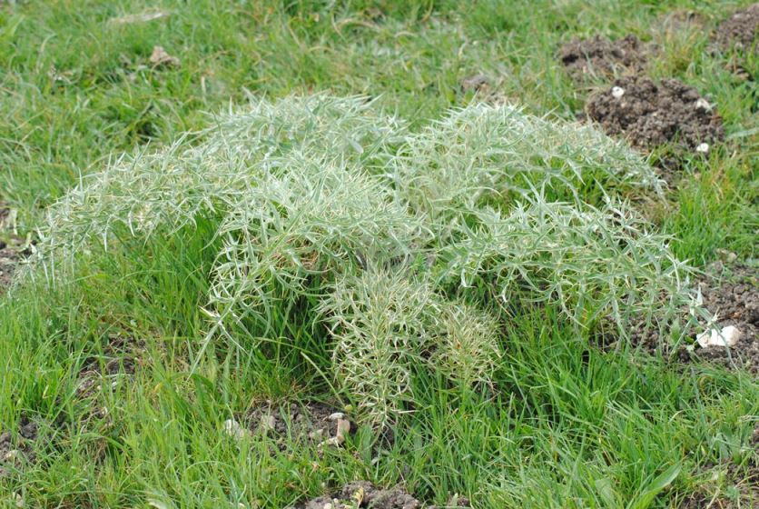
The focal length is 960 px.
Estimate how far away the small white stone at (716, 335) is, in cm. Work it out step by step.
Endpoints: (696, 341), (741, 332)
Actual size ≈ 15.9 cm
Size in pixels = √((741 − 696)² + (341 − 332)²) = 46 px
Distance = focal length × actual size / size in pixels = 960 × 15.9 / 46 = 331.8 cm
